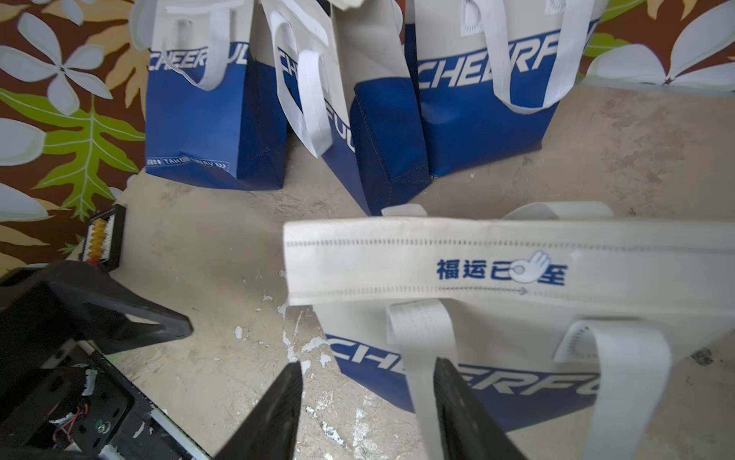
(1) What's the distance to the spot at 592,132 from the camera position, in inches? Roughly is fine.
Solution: Estimated at 16 in.
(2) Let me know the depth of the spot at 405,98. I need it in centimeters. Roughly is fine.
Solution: The spot at 405,98 sits about 27 cm away.
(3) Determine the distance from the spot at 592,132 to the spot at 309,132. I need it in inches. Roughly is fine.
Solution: Just about 17 in.
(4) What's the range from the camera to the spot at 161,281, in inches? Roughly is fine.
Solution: It's roughly 18 in from the lens.
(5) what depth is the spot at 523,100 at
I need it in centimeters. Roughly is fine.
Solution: Looks like 30 cm.
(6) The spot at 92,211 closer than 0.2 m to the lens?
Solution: no
